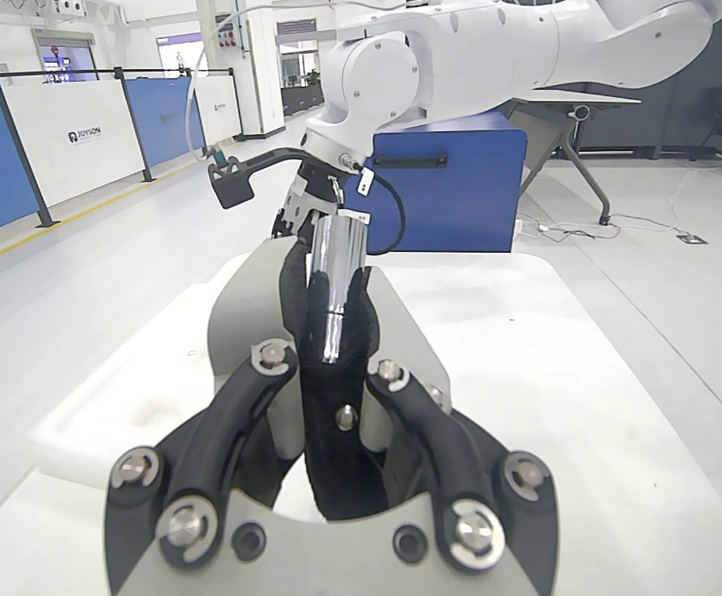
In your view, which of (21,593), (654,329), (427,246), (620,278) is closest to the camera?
(21,593)

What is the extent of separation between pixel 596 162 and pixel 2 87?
5.179 metres

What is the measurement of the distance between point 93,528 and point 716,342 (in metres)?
1.905

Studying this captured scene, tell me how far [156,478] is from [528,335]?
0.499 meters

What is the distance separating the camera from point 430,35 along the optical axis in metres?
0.342

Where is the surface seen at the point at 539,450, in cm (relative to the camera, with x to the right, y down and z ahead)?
(15.9, 13.6, 35.2)

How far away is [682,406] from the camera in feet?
3.884

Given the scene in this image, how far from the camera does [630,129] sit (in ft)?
11.794

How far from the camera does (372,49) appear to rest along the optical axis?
12.87 inches

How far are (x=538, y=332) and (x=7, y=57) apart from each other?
7.237 metres

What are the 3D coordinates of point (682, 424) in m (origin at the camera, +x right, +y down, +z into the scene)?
(0.926, 0.365, 1.127)

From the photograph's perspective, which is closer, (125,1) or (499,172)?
(499,172)

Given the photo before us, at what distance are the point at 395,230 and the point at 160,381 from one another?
1.719 ft

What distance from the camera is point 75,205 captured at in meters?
3.326

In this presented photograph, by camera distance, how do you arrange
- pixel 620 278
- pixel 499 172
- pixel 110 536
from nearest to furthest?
pixel 110 536
pixel 499 172
pixel 620 278

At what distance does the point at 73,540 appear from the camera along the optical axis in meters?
0.274

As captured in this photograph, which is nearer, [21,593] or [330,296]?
[330,296]

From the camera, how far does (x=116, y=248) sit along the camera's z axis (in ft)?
7.822

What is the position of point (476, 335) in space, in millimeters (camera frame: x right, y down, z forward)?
(149, 48, 504)

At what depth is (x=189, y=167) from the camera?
15.423 feet

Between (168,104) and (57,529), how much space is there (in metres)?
5.181

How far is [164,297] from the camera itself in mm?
1817

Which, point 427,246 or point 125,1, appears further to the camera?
point 125,1
